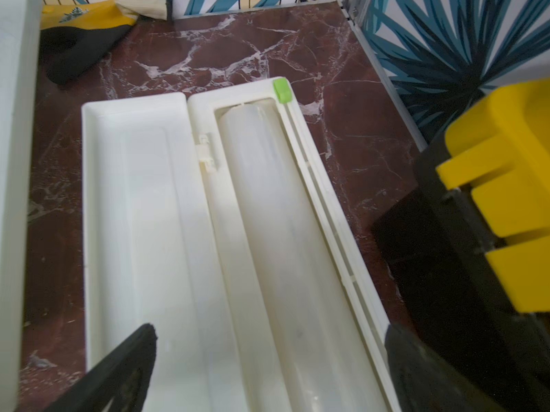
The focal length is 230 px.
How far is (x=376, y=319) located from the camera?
14.5cm

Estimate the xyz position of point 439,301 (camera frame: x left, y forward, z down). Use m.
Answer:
(-0.121, 0.175, 0.065)

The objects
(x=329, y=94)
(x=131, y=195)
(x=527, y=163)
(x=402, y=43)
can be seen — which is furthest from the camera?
(x=402, y=43)

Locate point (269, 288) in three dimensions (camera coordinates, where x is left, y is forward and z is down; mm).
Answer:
(4, 155, 51)

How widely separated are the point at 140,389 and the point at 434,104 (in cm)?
41.8

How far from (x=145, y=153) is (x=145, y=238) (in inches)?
2.44

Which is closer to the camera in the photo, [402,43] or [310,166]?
[310,166]

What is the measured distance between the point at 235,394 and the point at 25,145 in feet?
0.69

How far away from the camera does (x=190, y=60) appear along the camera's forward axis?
31.6 centimetres

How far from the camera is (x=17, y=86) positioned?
16.7 cm

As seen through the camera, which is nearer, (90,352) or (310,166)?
(90,352)

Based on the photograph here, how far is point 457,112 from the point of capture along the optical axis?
0.998ft

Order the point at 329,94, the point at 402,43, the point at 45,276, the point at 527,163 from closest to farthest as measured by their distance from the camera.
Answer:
the point at 527,163
the point at 45,276
the point at 329,94
the point at 402,43

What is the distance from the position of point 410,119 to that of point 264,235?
33.7cm

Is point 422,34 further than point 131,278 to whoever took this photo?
Yes

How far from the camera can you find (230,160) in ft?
0.62

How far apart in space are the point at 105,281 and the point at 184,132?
108mm

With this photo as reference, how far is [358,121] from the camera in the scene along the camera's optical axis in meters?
0.30

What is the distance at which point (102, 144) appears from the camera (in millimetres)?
167

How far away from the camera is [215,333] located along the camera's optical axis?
130 mm

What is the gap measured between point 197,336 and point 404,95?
0.43 metres

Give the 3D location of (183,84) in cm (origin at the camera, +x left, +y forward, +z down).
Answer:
(12.1, 29.9, -14.8)

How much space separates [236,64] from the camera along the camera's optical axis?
1.051ft
